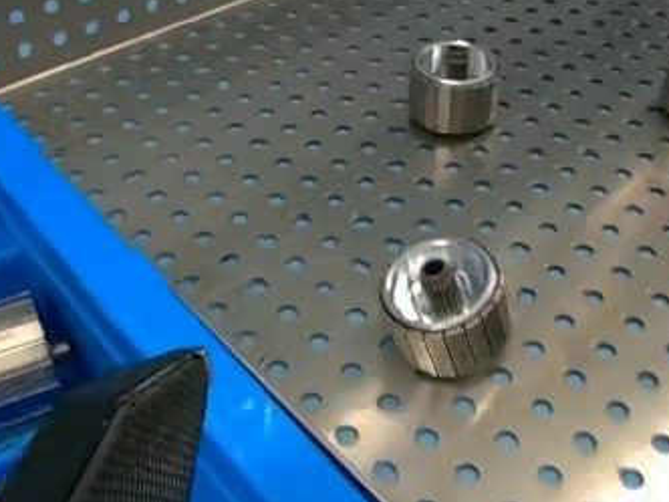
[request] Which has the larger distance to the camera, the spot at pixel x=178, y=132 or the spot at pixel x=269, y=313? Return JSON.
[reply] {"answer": "spot at pixel x=178, y=132"}
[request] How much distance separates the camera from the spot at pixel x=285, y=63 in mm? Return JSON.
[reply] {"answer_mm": 335}
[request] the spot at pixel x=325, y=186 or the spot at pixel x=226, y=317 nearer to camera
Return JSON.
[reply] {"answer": "spot at pixel x=226, y=317"}
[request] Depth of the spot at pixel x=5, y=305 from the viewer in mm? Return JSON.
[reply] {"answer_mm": 197}
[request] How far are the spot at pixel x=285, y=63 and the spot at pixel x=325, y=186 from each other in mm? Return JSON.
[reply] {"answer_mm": 79}
